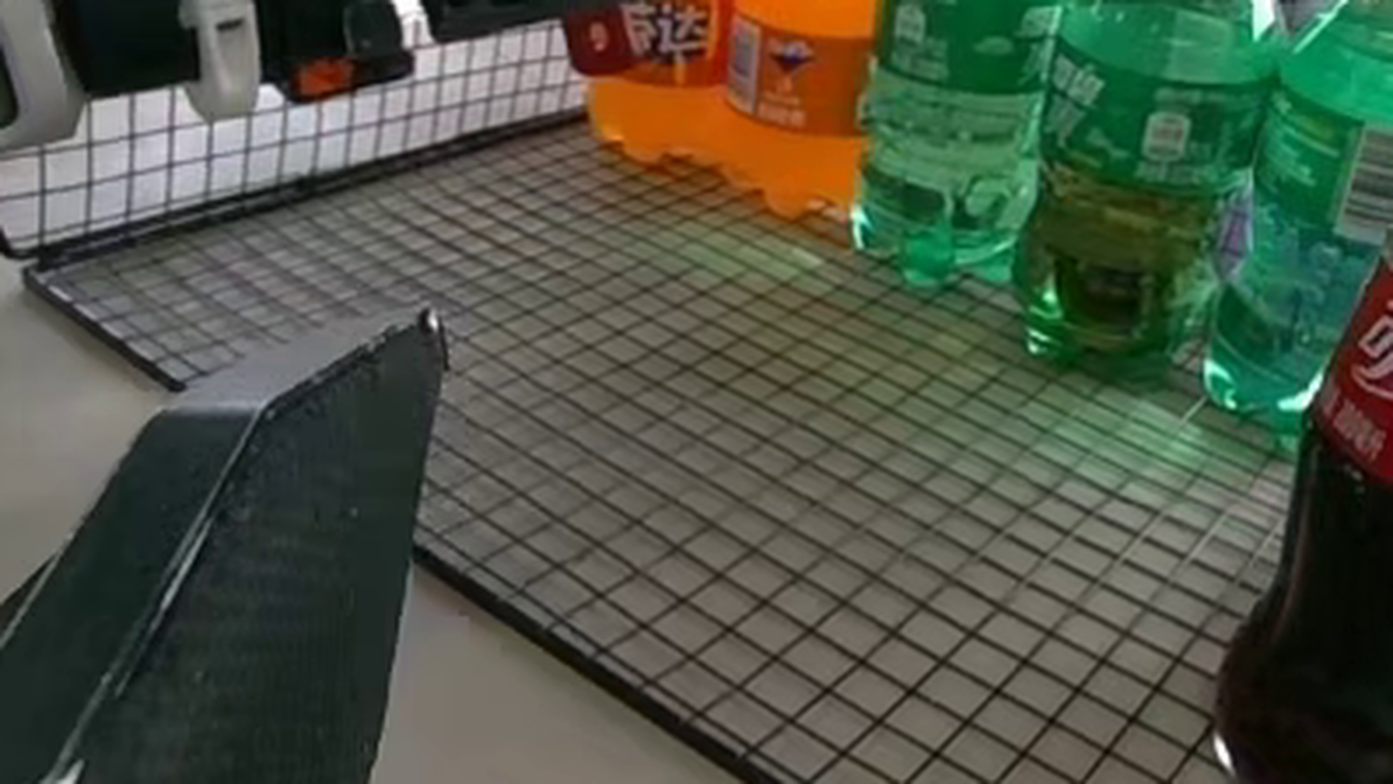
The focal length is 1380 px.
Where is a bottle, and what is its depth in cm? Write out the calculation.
Location: (1167, 50)
Edges: (1054, 59), (1262, 111)
Apparent size = sqrt((1262 - 1054)^2 + (111 - 59)^2) = 214 px
Actual size: about 5.6 cm
Distance from the camera = focal length * actual size / apparent size = 1380 * 5.6 / 214 = 36.1 cm
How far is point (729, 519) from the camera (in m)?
0.318
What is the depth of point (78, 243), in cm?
38.4
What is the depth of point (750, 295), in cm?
42.4
